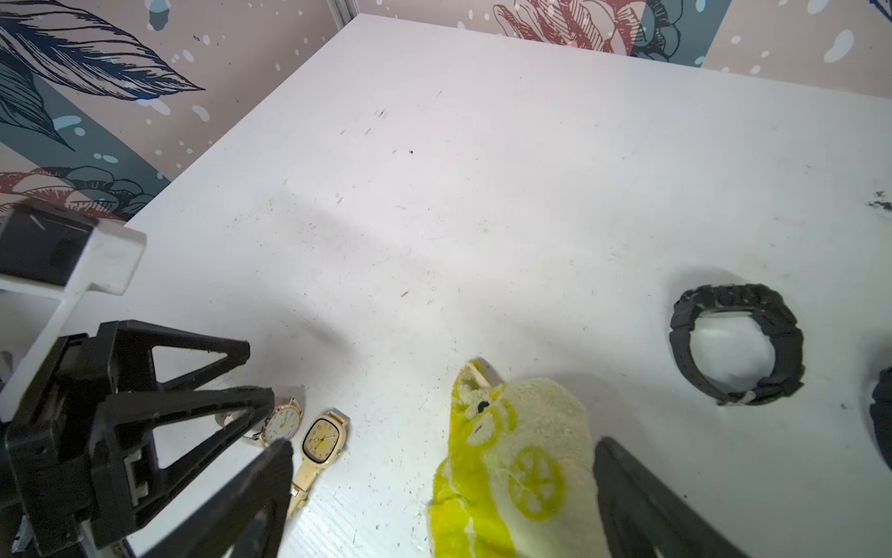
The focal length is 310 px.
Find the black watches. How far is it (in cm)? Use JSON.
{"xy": [733, 296], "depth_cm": 21.6}
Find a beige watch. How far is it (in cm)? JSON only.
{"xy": [324, 442], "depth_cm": 25.6}
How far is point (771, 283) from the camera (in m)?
0.261
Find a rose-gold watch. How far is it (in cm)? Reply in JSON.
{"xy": [285, 420], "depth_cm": 26.4}
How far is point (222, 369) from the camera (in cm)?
24.9
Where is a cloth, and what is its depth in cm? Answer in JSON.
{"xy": [521, 463], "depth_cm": 17.4}
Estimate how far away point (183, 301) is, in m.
0.362
